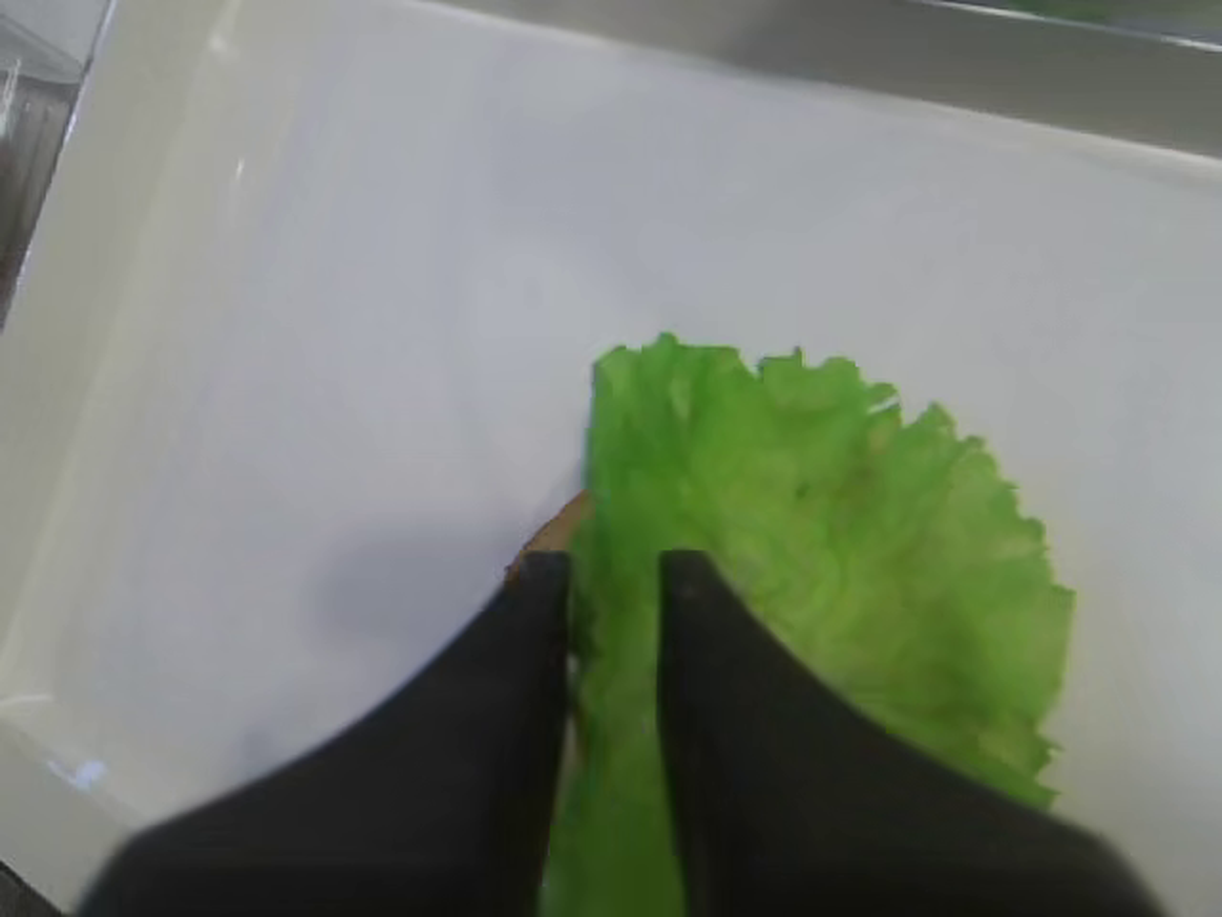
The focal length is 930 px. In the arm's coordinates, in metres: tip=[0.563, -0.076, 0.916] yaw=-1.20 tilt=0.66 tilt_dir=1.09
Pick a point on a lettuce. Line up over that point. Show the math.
Lettuce: pixel (841, 554)
Where the gripper would land: (781, 588)
Gap right in the image ≈ 0.017 m
Gap up in the image ≈ 0.008 m
Image right, in the arm's axes = (cos(yaw), sin(yaw)) = (cos(-1.20), sin(-1.20)) = (0.362, -0.932)
Image up, in the arm's axes = (-sin(yaw), cos(yaw)) = (0.932, 0.362)
Move = gap right · image right + gap up · image up = 0.017 · (0.362, -0.932) + 0.008 · (0.932, 0.362) = (0.014, -0.013) m
New position = tip + move = (0.563, -0.076) + (0.014, -0.013) = (0.577, -0.089) m
Length of the move = √(0.014² + (-0.013)²) = 0.019 m
Lined up before the move (within 0.02 m)? 0.019 < 0.02, so yes
